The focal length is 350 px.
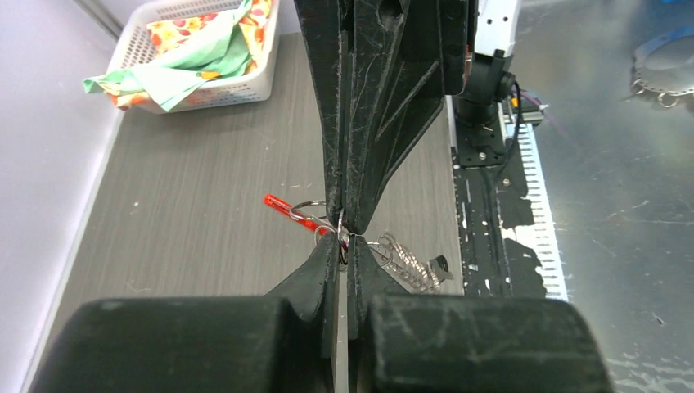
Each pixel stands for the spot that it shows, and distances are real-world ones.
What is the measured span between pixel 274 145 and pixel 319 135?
0.088 meters

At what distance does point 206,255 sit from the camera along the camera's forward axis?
606 millimetres

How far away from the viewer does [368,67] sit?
12.1cm

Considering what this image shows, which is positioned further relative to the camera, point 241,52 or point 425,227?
point 241,52

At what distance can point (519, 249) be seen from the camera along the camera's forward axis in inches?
19.39

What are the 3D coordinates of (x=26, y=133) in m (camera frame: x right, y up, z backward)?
(-0.579, 0.119, -0.633)

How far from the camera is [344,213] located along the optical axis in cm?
13.9

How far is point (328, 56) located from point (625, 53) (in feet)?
2.204

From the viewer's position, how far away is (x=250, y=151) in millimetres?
674

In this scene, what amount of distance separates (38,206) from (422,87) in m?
0.776

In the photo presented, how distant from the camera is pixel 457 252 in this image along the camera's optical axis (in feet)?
1.680

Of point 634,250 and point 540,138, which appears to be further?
point 540,138

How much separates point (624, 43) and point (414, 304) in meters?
0.762

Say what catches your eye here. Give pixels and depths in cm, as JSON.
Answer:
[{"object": "black-tagged key", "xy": [439, 264], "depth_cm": 51.0}]

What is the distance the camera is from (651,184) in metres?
0.486

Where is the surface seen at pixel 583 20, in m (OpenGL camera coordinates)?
(0.421, 0.316, -0.620)

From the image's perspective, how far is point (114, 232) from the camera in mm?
673

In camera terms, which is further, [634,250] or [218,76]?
[218,76]
